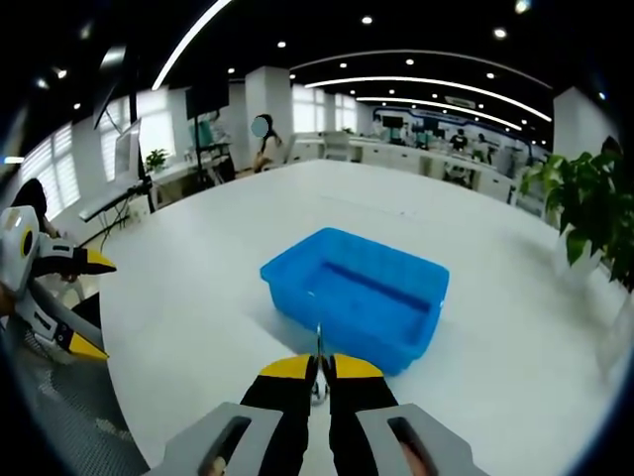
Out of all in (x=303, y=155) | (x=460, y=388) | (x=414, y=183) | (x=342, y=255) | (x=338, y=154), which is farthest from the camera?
(x=303, y=155)

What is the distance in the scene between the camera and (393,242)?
0.343m

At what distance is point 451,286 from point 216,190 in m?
0.747

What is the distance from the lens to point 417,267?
0.702ft

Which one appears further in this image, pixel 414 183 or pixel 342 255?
pixel 414 183

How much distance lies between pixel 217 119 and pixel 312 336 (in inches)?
103.78

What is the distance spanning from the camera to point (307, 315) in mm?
188

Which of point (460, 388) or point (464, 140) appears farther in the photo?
point (464, 140)

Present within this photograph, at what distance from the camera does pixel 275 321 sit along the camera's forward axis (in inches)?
8.31

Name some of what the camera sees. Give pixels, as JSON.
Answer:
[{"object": "tweezers", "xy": [319, 342]}]

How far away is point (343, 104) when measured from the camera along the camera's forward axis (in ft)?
15.975

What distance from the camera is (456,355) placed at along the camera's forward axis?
0.161 metres

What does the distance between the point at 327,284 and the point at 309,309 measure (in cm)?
7.9

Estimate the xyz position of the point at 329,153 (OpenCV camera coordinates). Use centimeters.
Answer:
(14.5, -148.0, 282.9)

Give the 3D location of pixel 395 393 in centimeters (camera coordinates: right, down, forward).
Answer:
(6.4, 11.7, 14.0)

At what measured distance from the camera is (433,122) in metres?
4.030

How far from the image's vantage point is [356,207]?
0.476 m

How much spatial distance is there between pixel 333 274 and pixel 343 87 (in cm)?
644.3
